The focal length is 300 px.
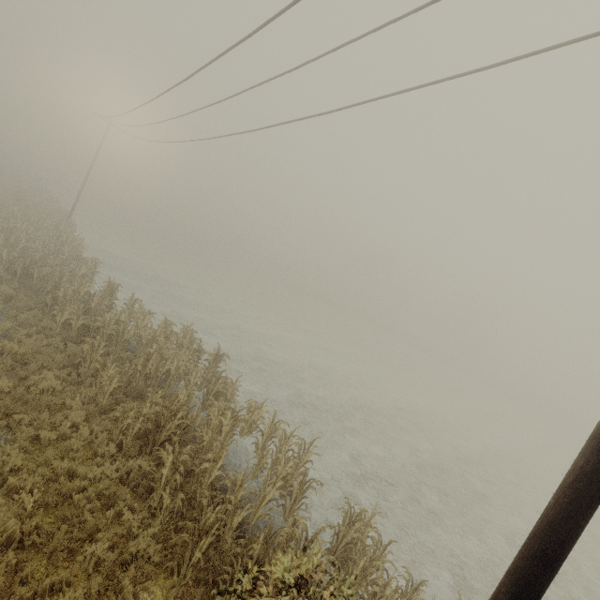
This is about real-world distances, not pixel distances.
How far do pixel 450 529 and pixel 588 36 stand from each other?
14908 mm

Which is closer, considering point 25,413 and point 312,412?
point 25,413

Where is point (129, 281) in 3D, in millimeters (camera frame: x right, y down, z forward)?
(-14100, -1515, 24859)

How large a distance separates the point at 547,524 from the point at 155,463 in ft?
26.6

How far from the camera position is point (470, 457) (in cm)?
1930

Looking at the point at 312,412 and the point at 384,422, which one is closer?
the point at 312,412

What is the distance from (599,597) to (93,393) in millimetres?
20240

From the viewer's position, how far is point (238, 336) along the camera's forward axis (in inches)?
924

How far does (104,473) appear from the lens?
7848 mm

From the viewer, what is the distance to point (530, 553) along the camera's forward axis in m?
2.55

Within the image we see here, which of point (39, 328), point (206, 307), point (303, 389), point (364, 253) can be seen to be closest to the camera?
point (39, 328)

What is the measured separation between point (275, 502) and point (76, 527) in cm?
529

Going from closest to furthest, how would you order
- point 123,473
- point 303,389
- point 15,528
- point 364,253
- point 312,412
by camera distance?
point 15,528, point 123,473, point 312,412, point 303,389, point 364,253

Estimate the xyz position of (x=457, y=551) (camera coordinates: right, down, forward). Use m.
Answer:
(5.62, 9.01, 10.73)

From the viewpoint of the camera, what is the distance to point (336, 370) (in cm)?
2553

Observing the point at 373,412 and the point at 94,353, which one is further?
the point at 373,412

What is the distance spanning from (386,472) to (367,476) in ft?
4.75

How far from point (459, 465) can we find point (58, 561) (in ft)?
62.1

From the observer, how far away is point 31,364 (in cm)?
993
